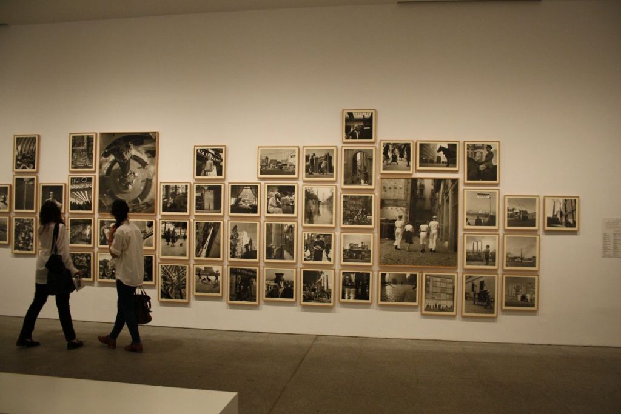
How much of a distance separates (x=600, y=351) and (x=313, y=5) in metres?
7.22

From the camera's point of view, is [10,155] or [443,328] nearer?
[443,328]

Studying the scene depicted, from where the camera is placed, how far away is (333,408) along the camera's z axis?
14.9ft

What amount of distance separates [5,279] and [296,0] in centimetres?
751

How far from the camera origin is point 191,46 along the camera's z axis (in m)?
7.86

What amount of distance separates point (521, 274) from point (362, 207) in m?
2.78

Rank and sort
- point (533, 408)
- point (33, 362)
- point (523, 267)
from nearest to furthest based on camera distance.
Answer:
1. point (533, 408)
2. point (33, 362)
3. point (523, 267)

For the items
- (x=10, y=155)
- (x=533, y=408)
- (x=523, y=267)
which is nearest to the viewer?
(x=533, y=408)

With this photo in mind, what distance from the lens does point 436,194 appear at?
23.6 feet

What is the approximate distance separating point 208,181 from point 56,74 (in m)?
3.73

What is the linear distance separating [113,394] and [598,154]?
7.56m

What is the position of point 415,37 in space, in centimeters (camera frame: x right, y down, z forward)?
(176, -285, 730)

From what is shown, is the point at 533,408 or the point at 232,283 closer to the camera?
the point at 533,408

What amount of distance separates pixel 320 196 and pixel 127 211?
3.05 m

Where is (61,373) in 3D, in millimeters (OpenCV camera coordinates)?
(-3131, 2090, 5465)

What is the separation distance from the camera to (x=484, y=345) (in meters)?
6.91

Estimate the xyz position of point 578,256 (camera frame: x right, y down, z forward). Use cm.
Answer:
(430, 79, 698)

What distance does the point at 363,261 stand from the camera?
729 cm

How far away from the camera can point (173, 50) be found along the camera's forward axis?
7.92m

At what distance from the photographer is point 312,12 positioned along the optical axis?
7500 millimetres

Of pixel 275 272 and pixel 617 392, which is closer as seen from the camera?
pixel 617 392

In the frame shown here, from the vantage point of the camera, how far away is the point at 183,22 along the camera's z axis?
7.88 m

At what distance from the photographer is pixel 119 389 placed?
109 inches
